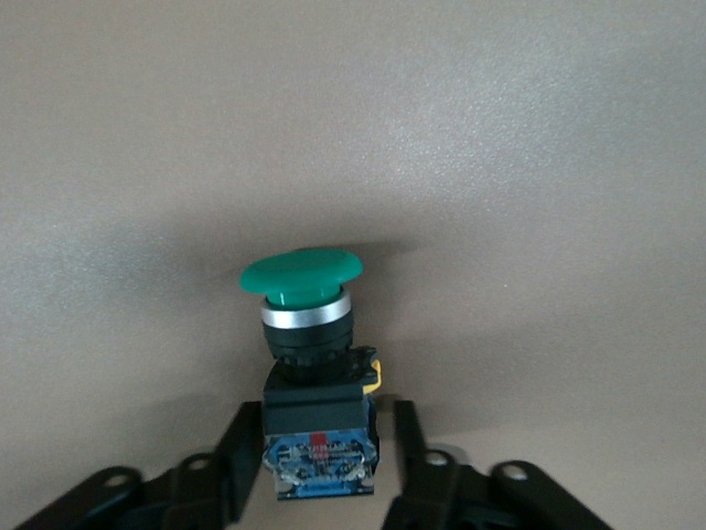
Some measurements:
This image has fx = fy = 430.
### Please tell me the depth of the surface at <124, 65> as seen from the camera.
Roughly 5.6in.

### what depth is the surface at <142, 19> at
5.5in, roughly.

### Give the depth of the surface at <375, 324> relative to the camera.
Depth: 6.1in.

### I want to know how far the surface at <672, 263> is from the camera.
Approximately 5.8in.

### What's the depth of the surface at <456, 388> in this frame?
I'd estimate 6.2in.

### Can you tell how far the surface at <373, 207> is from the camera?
Roughly 5.8in from the viewpoint.

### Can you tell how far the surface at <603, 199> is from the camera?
Its depth is about 5.7in.

